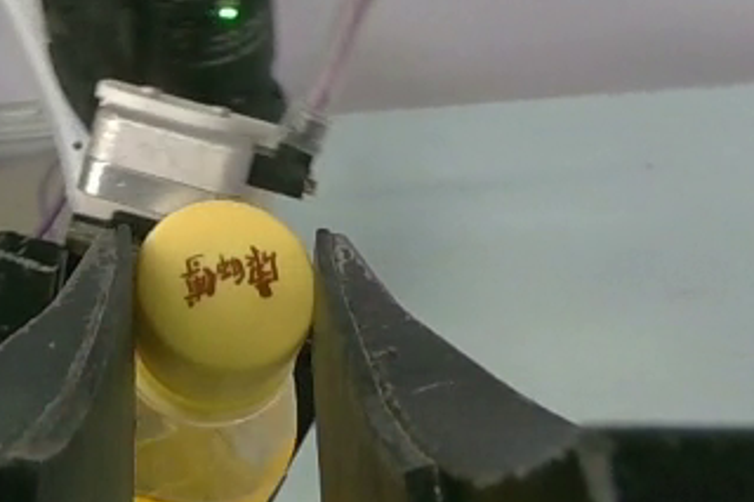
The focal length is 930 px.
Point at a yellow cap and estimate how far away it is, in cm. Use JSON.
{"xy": [222, 272], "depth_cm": 12.7}
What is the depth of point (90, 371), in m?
0.089
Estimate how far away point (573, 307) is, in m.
0.681
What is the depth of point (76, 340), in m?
0.096
